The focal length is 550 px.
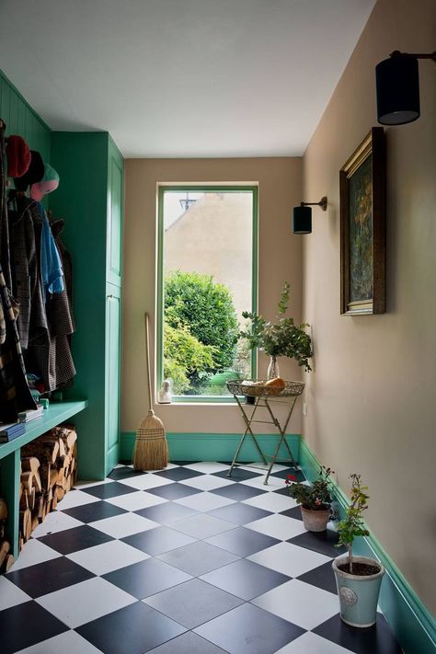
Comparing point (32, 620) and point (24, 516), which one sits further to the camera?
point (24, 516)

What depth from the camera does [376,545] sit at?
89.1 inches

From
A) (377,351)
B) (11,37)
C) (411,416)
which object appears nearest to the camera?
(411,416)

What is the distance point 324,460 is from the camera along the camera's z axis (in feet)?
11.5

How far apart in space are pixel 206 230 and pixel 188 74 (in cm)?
178

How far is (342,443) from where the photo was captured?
9.80 ft

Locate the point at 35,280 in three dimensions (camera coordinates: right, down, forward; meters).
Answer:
(-1.03, -0.26, 3.11)

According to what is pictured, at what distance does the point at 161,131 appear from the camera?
400 centimetres

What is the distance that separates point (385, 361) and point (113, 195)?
280cm

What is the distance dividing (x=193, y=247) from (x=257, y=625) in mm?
3291

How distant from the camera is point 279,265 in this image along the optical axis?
4.62 meters

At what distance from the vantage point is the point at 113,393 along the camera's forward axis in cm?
431

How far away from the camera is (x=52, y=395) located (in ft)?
12.8

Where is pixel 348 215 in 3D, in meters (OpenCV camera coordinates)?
(0.66, -0.57, 2.81)

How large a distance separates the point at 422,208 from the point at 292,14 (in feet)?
4.25

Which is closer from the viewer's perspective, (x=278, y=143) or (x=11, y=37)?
(x=11, y=37)

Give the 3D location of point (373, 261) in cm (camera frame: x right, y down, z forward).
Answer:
(62, -26, 220)

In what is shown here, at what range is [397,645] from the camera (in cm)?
192

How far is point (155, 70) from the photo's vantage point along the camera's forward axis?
10.0 ft

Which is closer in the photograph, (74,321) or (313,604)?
(313,604)

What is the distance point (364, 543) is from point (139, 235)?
3106 millimetres

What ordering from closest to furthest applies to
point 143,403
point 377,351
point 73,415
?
1. point 377,351
2. point 73,415
3. point 143,403

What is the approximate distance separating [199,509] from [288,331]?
1.45m
